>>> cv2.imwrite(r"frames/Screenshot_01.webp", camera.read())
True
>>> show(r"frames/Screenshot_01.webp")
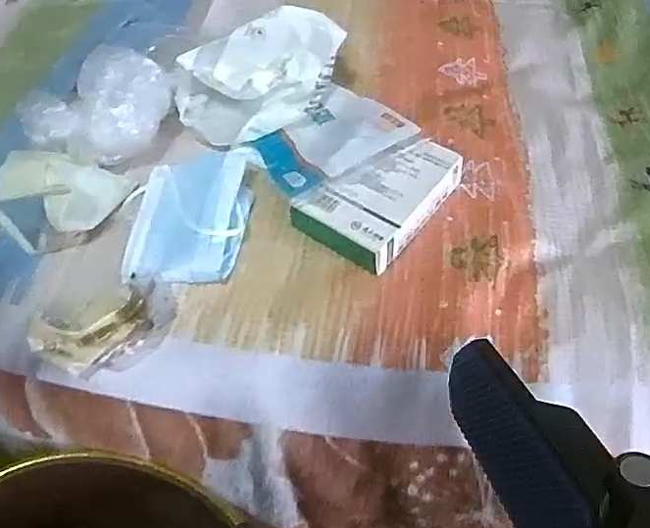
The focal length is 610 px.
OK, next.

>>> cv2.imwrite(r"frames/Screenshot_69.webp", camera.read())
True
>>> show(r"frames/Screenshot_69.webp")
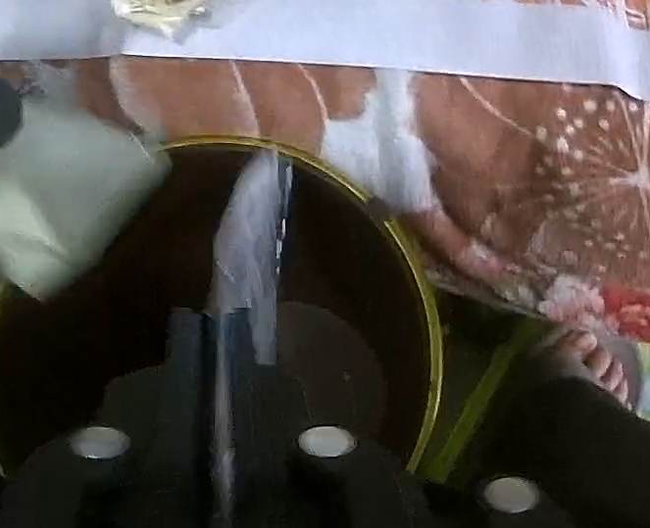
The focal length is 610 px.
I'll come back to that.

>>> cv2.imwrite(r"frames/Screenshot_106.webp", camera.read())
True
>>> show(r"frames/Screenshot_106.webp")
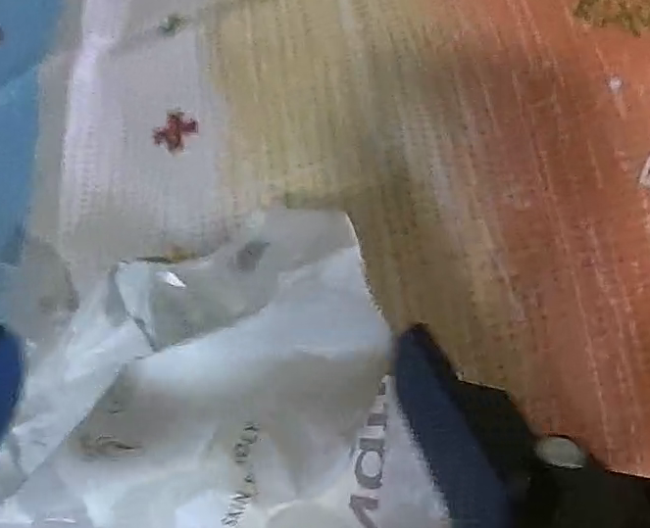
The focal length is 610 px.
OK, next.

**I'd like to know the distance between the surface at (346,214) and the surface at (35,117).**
177 millimetres

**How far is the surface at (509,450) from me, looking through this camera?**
81 millimetres

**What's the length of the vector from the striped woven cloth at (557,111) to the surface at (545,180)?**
27 millimetres

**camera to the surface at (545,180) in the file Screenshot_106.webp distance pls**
189 millimetres

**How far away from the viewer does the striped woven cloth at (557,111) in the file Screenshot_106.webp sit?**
194 millimetres

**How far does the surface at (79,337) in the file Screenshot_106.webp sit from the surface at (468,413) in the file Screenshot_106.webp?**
174 millimetres

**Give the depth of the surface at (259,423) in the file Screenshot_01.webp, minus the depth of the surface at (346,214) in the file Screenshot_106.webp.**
112 millimetres

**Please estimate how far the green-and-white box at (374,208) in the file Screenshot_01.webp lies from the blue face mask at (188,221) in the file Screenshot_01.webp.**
113 millimetres

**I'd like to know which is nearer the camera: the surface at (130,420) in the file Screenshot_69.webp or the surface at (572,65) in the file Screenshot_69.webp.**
the surface at (130,420) in the file Screenshot_69.webp

